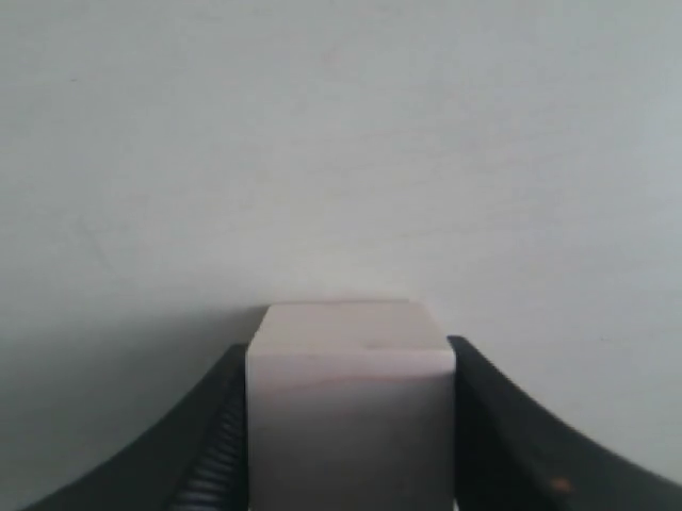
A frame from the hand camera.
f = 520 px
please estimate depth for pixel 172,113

Looks like 14 cm.

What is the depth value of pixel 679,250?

Looks like 14 cm.

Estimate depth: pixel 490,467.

I'd estimate 8 cm.

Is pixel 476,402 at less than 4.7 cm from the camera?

no

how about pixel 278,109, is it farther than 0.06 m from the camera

yes

